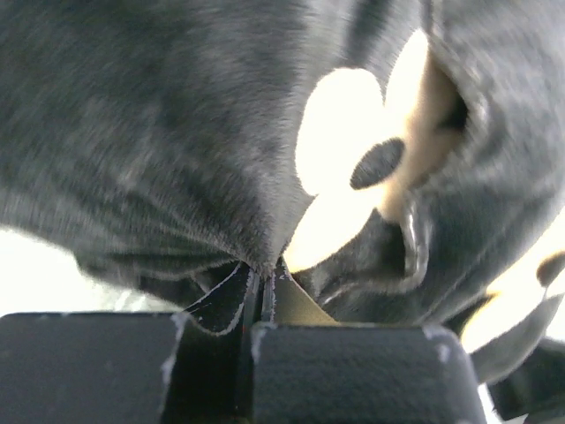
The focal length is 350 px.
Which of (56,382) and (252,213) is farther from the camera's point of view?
(252,213)

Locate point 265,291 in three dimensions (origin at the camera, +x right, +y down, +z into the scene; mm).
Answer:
(-4, 21, 97)

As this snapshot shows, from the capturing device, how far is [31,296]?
237 millimetres

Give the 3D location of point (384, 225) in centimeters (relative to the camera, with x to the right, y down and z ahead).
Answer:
(4.3, 0.5, 14.2)

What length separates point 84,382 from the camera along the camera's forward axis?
3.0 cm

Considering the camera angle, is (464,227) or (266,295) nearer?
(266,295)

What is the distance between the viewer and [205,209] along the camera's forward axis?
0.383ft

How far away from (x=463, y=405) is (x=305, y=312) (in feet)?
0.174

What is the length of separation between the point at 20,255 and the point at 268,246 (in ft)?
0.695

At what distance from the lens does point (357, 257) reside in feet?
0.485

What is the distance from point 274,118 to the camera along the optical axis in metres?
0.107

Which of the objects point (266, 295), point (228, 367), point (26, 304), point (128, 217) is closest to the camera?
point (228, 367)

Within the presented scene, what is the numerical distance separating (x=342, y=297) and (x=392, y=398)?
0.127m

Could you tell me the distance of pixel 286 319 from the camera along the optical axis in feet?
0.250

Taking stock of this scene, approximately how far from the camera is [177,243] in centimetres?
13.3

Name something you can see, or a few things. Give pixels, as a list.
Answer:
- pillowcase (204, 159)

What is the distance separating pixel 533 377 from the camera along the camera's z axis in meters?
0.224

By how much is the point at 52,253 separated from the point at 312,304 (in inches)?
9.08
